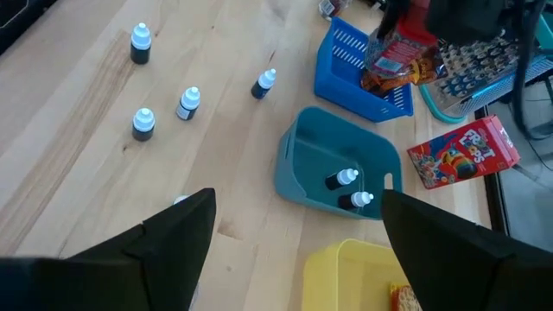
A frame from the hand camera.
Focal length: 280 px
After turning the printed photo 180 degrees, which side of the small bottle @ 262,86 is the brown packet @ 425,70 on, right or left?
Left.
If a bug swapped left and right in a detector, which object would it wrongly call the right one, the brown packet @ 425,70 or the small bottle @ 262,86?
The small bottle.
